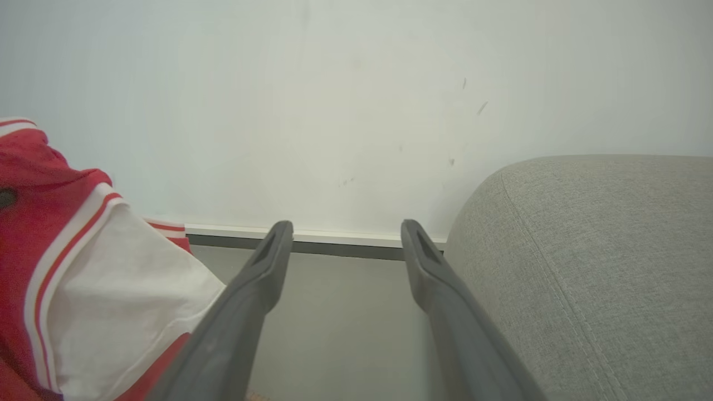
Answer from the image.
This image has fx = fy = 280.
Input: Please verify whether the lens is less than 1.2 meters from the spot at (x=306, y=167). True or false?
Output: True
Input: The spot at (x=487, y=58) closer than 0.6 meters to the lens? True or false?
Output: True
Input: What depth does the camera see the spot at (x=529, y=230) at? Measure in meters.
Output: ~0.221 meters
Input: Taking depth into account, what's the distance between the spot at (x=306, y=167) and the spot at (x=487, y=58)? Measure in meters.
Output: ~0.326 meters
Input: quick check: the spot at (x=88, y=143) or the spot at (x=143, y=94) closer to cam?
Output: The spot at (x=143, y=94)
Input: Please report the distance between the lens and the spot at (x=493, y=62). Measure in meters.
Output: ~0.357 meters
